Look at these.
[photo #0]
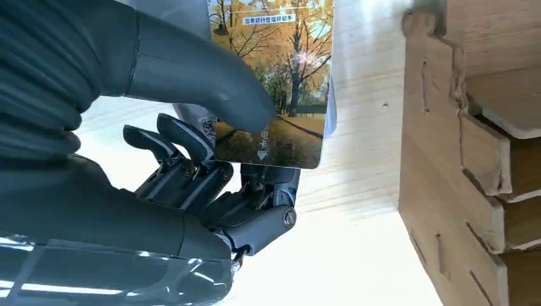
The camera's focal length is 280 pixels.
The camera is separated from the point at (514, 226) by 11.2 cm.
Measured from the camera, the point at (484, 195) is 11.5 cm away.
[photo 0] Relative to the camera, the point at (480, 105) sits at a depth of 11.4 cm.
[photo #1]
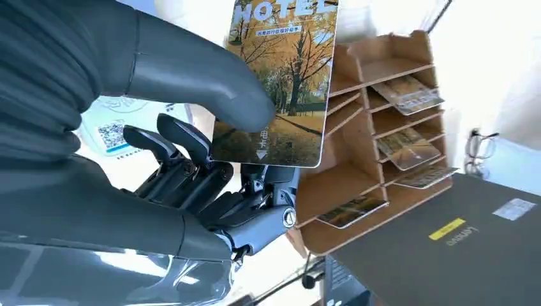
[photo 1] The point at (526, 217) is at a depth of 41.2 cm.
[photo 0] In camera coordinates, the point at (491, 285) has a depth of 12.2 cm.
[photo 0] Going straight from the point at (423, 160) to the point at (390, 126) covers 3.3 cm.
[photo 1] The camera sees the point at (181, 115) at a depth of 27.4 cm.
